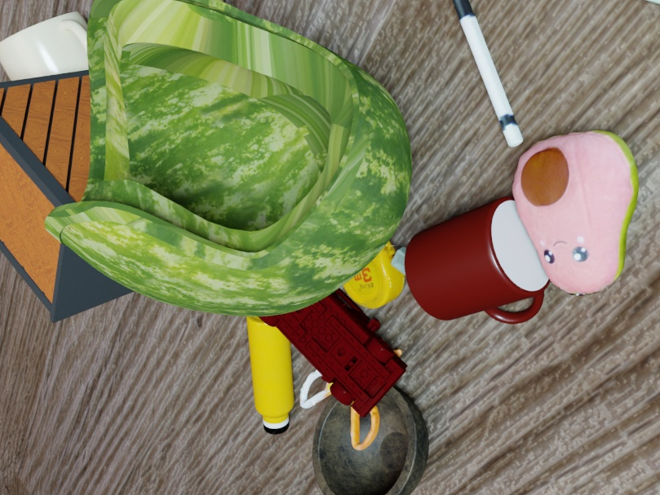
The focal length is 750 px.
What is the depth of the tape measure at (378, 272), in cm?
65.6
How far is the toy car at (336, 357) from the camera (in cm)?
68.0
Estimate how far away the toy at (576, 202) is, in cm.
49.7
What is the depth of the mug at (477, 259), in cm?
55.7
